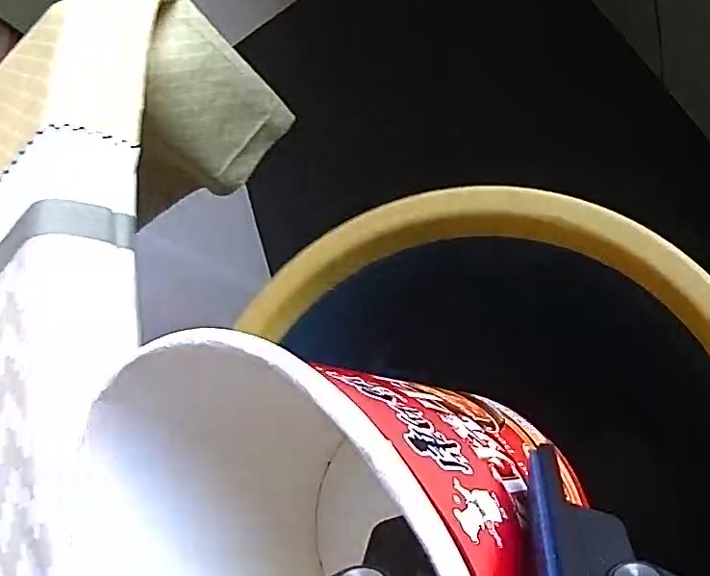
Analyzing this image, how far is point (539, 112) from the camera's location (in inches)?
34.82

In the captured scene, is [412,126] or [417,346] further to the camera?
[412,126]

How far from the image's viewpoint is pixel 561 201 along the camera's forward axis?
18.7 cm

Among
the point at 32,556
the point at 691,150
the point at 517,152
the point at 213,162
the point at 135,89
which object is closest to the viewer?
the point at 32,556

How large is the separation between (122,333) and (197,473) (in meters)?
0.122

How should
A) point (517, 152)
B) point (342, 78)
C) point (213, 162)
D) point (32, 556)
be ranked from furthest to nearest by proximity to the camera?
point (342, 78) > point (517, 152) > point (213, 162) > point (32, 556)

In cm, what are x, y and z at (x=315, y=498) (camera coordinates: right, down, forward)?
(-1.4, 6.2, 16.9)

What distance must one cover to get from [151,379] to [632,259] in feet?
0.466

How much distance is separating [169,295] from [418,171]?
1.739 feet

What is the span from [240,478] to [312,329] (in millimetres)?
76

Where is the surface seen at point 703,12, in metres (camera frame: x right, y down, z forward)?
(0.360, -0.313, 0.514)

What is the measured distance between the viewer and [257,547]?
163mm

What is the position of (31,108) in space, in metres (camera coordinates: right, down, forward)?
(-0.202, -0.109, 0.311)

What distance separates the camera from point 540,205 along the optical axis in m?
0.188

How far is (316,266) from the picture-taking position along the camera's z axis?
8.61 inches

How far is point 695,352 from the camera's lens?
16.4 centimetres

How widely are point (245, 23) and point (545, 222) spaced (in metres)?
1.462

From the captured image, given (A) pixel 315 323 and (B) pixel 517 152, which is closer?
(A) pixel 315 323

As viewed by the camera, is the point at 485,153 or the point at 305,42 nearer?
the point at 485,153

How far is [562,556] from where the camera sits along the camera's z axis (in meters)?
0.079

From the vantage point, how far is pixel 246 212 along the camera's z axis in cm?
112.8

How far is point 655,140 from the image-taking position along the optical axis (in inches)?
30.19

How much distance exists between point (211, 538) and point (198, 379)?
5.3 centimetres
